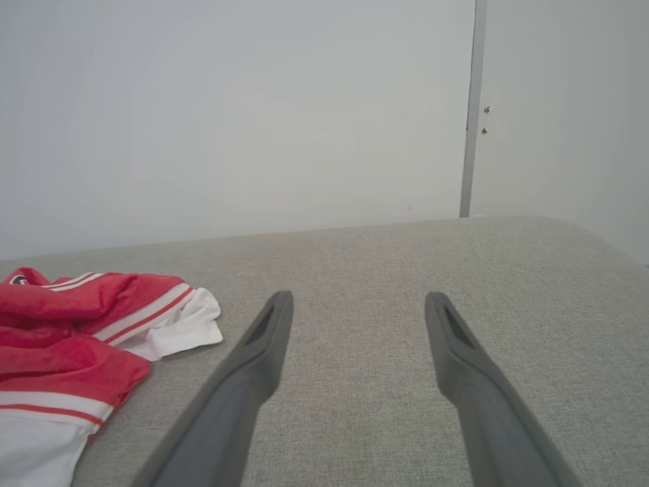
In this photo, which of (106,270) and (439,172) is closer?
(106,270)

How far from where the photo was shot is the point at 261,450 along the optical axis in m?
0.21

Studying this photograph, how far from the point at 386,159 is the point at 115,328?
0.48m

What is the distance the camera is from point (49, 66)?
551 mm

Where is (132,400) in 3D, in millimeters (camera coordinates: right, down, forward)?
(-136, 112, 249)

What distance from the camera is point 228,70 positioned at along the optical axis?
1.787ft

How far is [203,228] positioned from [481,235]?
1.688 feet

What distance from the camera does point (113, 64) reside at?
54.7 centimetres

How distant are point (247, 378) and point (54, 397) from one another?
21.4 cm

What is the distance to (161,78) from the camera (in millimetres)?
555

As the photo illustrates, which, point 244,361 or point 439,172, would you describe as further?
point 439,172

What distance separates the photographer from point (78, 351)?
0.24 metres

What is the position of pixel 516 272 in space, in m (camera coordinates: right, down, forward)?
(0.196, 0.030, 0.325)

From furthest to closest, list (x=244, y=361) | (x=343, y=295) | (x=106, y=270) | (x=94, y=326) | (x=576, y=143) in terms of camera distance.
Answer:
(x=576, y=143), (x=106, y=270), (x=343, y=295), (x=94, y=326), (x=244, y=361)

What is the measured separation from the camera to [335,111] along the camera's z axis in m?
0.57

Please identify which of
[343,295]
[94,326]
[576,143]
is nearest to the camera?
[94,326]

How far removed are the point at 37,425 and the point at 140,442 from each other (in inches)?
2.28

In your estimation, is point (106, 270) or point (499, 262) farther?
point (106, 270)

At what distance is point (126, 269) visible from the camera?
17.04 inches

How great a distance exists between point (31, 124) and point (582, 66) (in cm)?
95.2

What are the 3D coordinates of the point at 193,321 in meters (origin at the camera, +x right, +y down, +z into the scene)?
(-0.108, 0.065, 0.289)

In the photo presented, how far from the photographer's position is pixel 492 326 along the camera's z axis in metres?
0.26

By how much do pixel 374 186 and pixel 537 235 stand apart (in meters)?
0.30
